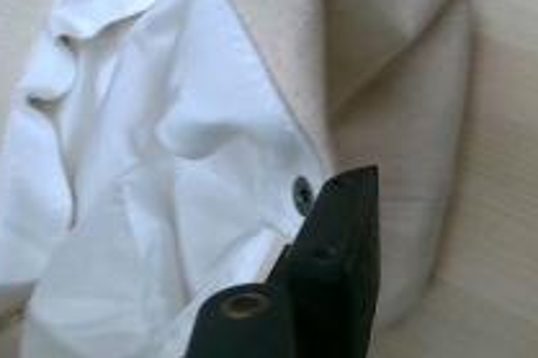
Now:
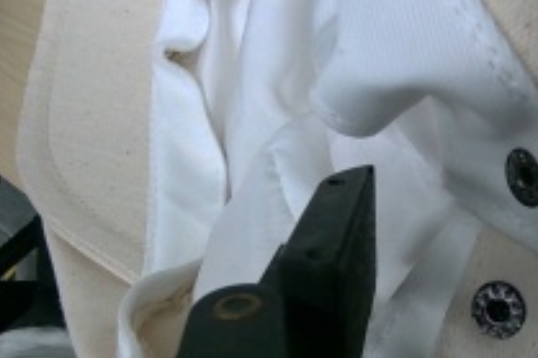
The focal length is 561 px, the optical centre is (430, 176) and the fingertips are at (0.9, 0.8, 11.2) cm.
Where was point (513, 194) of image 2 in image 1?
[296, 209]
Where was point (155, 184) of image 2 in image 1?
out of view
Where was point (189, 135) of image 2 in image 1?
[39, 173]
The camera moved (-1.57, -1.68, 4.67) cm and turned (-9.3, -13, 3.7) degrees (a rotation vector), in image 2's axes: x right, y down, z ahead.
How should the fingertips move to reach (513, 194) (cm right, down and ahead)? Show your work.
In image 1: (296, 209)
Lens distortion: small
Without the rotation = (296, 209) rotated by (9.3, 13, -3.7) degrees = (425, 122)
Parallax in x = 425 - 513 = -88 px
Pixels from centre = 425 - 430 = -5 px
Depth = (focal length · move right - pixels from centre · move ahead) / parallax = (561 · (-1.57) - (-5) · 4.67) / (-88) = (-880.77 - (-23.35)) / (-88) = -857.42 / (-88) = 9.7 cm
Right of the camera = (x - centre x) · depth / focal length = (513 - 430) · 9.7 / 561 = 1.4 cm
Down from the camera = (y - centre y) · depth / focal length = (194 - 176) · 9.7 / 561 = 0.3 cm
Offset = (right, down, depth) - fingertips = (1.4, 0.3, 9.7) - (0.9, 0.8, 11.2) = (0.5, -0.5, -1.5) cm
Between the fingers? yes
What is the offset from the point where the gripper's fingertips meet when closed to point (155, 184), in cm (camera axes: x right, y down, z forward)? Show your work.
In image 1: out of view, so can't triangulate
Estimated depth ≈ 21.2 cm
Right of the camera = (x - centre x) · depth / focal length = (155 - 430) · 21.2 / 561 = -10.4 cm
Down from the camera = (y - centre y) · depth / focal length = (184 - 176) · 21.2 / 561 = 0.3 cm
Offset = (right, down, depth) - fingertips = (-10.4, 0.3, 21.2) - (0.9, 0.8, 11.2) = (-11.3, -0.5, 10.0) cm
Between the fingers? no
